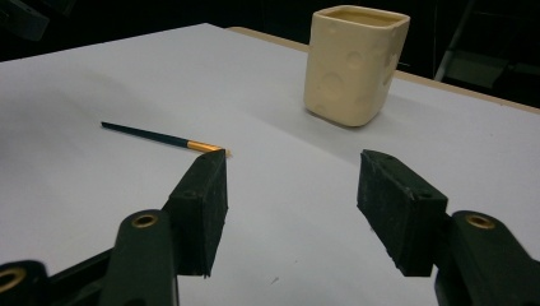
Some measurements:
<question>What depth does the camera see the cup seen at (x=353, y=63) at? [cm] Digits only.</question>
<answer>26.5</answer>
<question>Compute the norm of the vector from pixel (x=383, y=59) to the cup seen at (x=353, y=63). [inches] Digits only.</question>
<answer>1.1</answer>
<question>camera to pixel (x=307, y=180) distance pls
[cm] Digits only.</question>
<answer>24.4</answer>
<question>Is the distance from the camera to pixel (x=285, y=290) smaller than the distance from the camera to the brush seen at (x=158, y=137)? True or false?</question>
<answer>True.</answer>
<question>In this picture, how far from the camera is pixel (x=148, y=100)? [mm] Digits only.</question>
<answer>350</answer>
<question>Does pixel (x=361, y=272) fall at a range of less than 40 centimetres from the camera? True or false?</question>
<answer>True.</answer>
